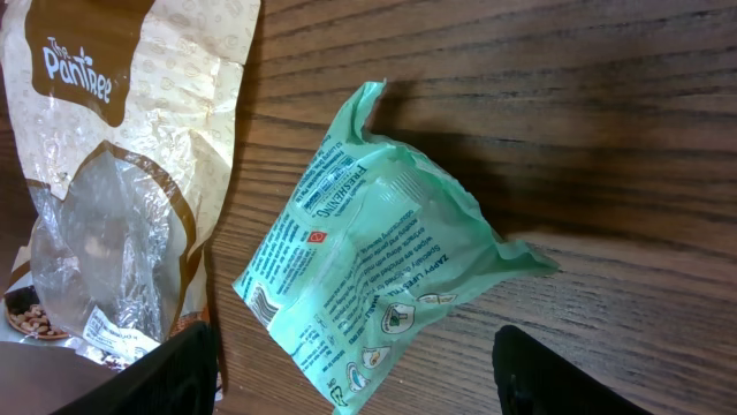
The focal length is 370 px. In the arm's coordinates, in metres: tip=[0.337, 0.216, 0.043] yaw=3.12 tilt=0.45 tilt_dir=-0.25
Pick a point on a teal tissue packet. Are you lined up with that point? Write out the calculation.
Teal tissue packet: at (382, 251)
Spot straight below the gripper: (387, 310)
Error right in the image ≈ -0.002 m
Error up in the image ≈ 0.017 m
Image right, in the arm's axes = (cos(yaw), sin(yaw)) = (cos(3.12), sin(3.12)) = (-1.000, 0.022)
Image up, in the arm's axes = (-sin(yaw), cos(yaw)) = (-0.022, -1.000)
Move = error right * image right + error up * image up = -0.002 * (-1.000, 0.022) + 0.017 * (-0.022, -1.000) = (0.002, -0.017) m
Target = tip + move = (0.337, 0.216) + (0.002, -0.017) = (0.339, 0.199) m
Length of the move = sqrt(0.002^2 + (-0.017)^2) = 0.017 m
Lined up (within 0.02 m)? 0.017 < 0.02, so yes
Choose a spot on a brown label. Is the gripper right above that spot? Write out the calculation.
Brown label: at (83, 32)
Spot straight below the gripper: (387, 310)
Error right in the image ≈ -0.142 m
Error up in the image ≈ 0.081 m
Image right, in the arm's axes = (cos(yaw), sin(yaw)) = (cos(3.12), sin(3.12)) = (-1.000, 0.022)
Image up, in the arm's axes = (-sin(yaw), cos(yaw)) = (-0.022, -1.000)
Move = error right * image right + error up * image up = -0.142 * (-1.000, 0.022) + 0.081 * (-0.022, -1.000) = (0.140, -0.084) m
Target = tip + move = (0.337, 0.216) + (0.140, -0.084) = (0.477, 0.132) m
Length of the move = sqrt(0.140^2 + (-0.084)^2) = 0.163 m
Lined up (within 0.02 m)? 0.163 >= 0.02, so no
